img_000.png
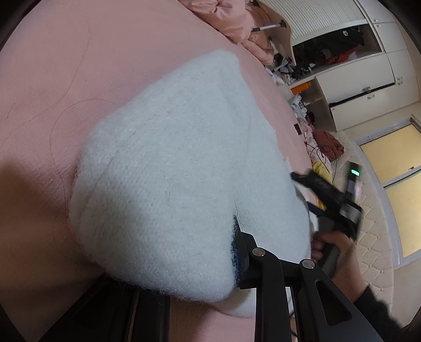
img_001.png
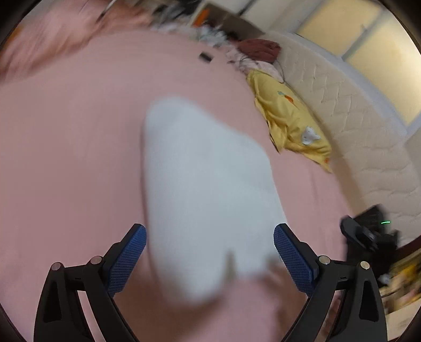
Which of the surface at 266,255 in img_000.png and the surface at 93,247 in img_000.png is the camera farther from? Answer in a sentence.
Of the surface at 266,255 in img_000.png and the surface at 93,247 in img_000.png, the one farther from the camera is the surface at 266,255 in img_000.png.
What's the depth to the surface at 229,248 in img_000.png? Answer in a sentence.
The distance from the camera to the surface at 229,248 in img_000.png is 7.8 centimeters.
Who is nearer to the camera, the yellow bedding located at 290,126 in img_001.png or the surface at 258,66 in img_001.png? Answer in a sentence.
Looking at the yellow bedding located at 290,126 in img_001.png and the surface at 258,66 in img_001.png, the camera sits closer to the yellow bedding located at 290,126 in img_001.png.
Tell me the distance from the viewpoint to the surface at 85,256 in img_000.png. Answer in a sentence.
The picture puts the surface at 85,256 in img_000.png at a depth of 4.7 centimeters.
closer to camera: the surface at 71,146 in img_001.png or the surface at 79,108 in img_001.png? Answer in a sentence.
Looking at the surface at 71,146 in img_001.png and the surface at 79,108 in img_001.png, what sits nearer the lens is the surface at 71,146 in img_001.png.
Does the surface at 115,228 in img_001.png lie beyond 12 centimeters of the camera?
yes
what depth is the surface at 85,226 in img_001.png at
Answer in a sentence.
From the lens, the surface at 85,226 in img_001.png is about 15.5 centimeters away.
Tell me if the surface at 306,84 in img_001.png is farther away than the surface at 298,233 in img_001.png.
yes
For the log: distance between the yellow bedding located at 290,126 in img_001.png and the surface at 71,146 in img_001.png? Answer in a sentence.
The Euclidean distance from the yellow bedding located at 290,126 in img_001.png to the surface at 71,146 in img_001.png measures 58.9 centimeters.
